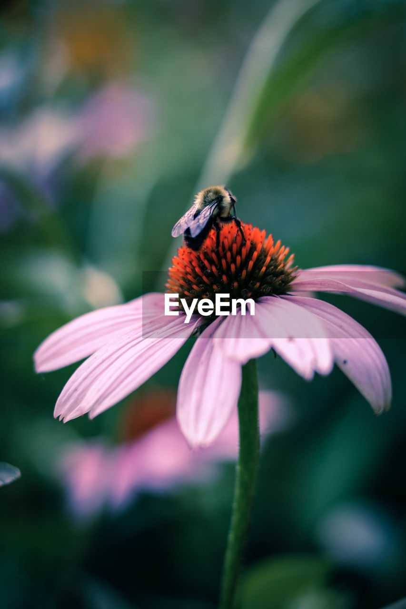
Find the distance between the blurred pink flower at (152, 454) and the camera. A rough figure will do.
9 inches.
